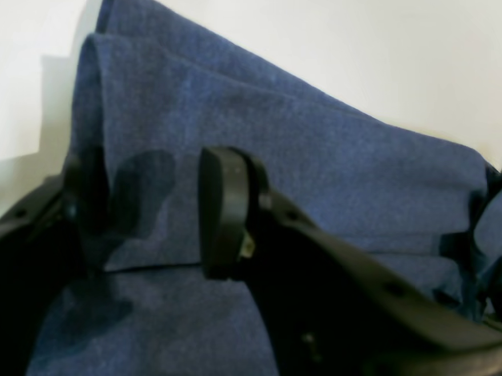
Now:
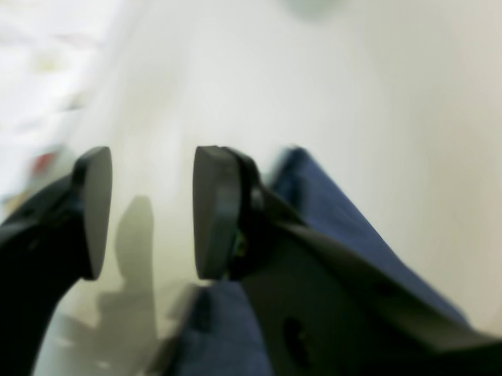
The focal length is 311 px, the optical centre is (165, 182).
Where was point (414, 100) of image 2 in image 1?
out of view
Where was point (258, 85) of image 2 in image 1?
out of view
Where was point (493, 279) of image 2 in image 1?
out of view
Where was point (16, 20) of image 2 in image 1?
out of view
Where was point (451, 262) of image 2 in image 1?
[448, 102]
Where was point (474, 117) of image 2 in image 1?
out of view
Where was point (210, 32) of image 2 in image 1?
out of view
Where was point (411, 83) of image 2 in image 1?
out of view
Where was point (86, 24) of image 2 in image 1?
out of view
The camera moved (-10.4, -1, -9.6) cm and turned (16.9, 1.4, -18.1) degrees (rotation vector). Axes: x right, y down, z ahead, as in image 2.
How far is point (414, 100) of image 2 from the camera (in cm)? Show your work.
In image 1: out of view, so can't triangulate
Depth by eye ≈ 28.8 cm
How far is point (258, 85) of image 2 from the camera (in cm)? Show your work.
In image 1: out of view, so can't triangulate
Depth by eye ≈ 21.8 cm
